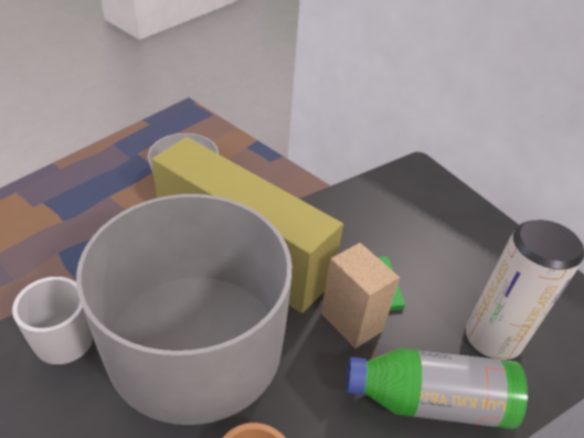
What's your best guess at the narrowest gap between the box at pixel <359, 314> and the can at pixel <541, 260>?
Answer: roughly 8cm
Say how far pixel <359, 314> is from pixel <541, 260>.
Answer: roughly 15cm
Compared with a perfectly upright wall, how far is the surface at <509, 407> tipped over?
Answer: roughly 36 degrees
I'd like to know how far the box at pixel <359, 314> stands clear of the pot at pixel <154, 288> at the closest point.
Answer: roughly 4cm
